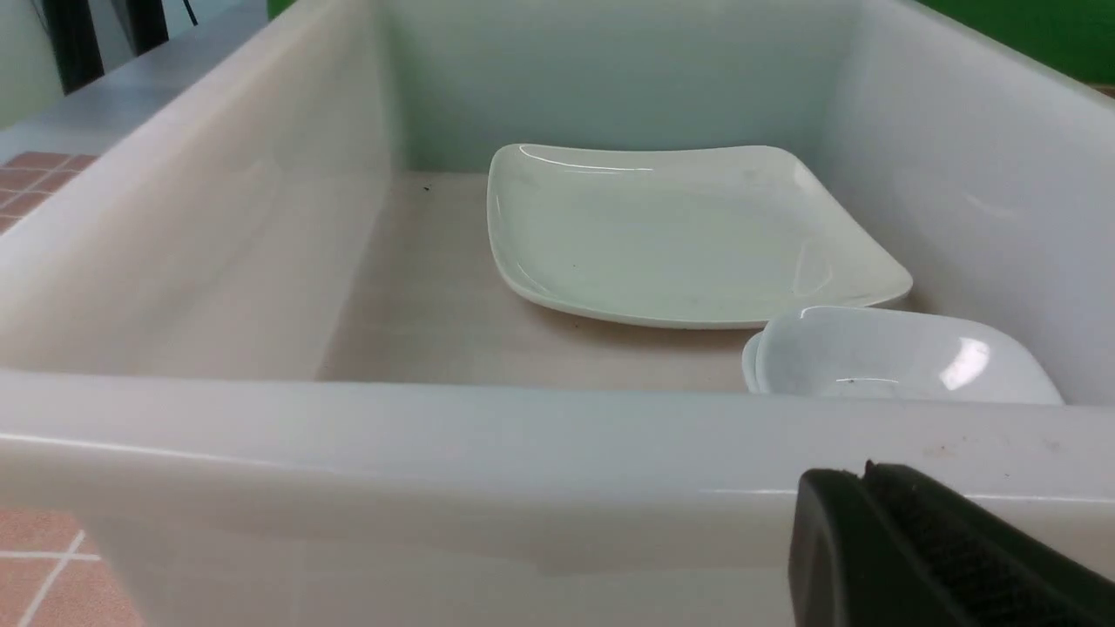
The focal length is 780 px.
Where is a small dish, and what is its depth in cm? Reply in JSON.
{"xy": [897, 358], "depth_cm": 38.6}
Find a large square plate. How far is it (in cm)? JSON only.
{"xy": [679, 235], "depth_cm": 52.9}
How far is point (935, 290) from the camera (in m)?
0.44
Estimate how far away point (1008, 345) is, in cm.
36.7
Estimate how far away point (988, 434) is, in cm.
14.9
